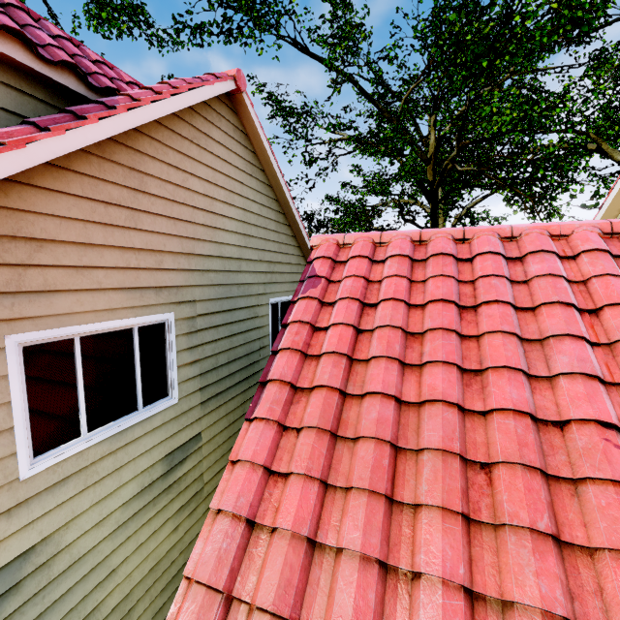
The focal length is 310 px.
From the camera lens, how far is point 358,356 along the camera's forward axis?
11.3 ft

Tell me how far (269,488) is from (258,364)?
172 inches

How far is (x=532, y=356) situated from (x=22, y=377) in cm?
489

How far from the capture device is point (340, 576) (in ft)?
7.29

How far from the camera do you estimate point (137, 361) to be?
4129 mm

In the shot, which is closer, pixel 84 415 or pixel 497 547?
pixel 497 547

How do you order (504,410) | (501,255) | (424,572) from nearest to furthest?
1. (424,572)
2. (504,410)
3. (501,255)

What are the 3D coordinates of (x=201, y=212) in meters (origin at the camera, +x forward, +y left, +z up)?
(5.13, 1.80, 1.61)

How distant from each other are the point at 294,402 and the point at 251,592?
1.52m

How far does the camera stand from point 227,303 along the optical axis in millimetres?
5895

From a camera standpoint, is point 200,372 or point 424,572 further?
point 200,372

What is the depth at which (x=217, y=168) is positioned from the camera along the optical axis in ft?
17.9

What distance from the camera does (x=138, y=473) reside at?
4160mm

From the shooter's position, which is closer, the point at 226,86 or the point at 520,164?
the point at 226,86

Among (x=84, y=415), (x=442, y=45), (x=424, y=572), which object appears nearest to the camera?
(x=424, y=572)

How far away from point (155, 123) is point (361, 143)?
45.9ft

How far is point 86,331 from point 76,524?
2140 mm

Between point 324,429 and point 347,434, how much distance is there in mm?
223

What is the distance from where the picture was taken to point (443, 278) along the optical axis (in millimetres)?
3807

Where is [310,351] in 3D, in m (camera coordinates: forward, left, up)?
(3.66, -0.01, -0.49)

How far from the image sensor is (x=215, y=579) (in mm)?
2369

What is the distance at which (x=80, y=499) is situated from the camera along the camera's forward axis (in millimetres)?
3480

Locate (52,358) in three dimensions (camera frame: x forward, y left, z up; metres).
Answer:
(3.22, 2.67, -0.51)
